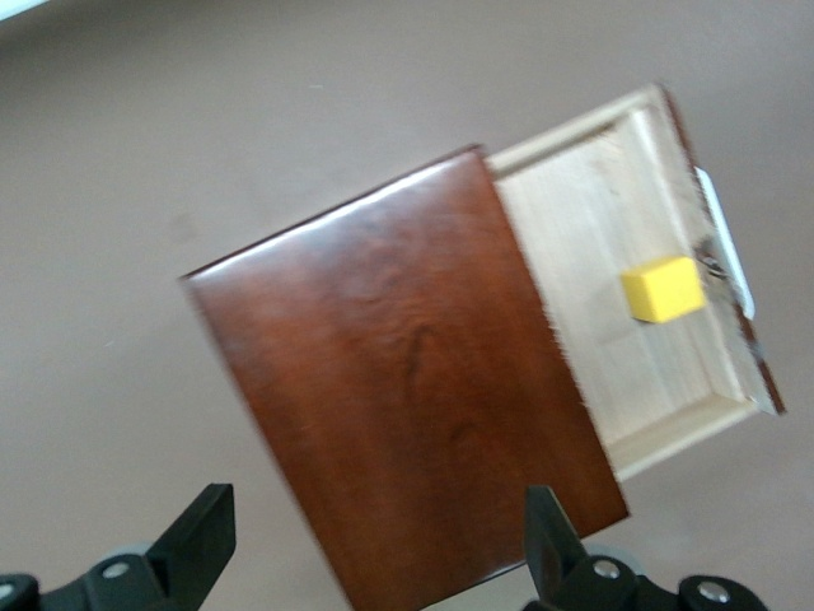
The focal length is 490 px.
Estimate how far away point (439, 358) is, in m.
0.40
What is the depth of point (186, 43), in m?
0.56
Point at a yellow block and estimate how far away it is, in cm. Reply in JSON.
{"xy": [663, 289], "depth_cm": 45.5}
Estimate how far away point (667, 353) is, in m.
0.51
